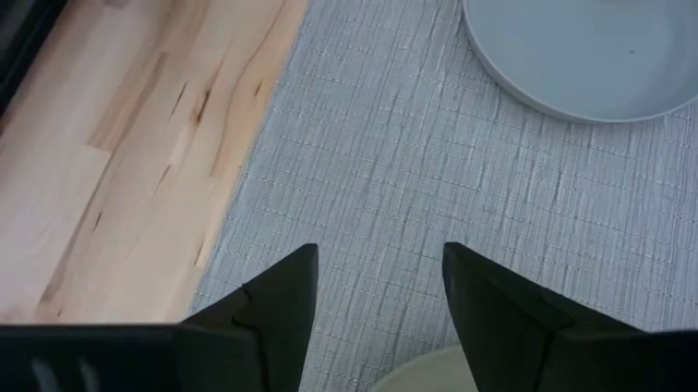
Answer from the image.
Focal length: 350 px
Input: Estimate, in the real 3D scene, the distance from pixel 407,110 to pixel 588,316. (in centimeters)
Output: 22.1 centimeters
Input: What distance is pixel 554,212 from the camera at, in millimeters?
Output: 246 millimeters
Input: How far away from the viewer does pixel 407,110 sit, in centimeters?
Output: 26.5 centimeters
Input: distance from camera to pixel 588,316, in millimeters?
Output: 62 millimeters
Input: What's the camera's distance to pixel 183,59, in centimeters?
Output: 28.0 centimeters
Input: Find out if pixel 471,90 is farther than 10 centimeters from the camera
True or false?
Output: True
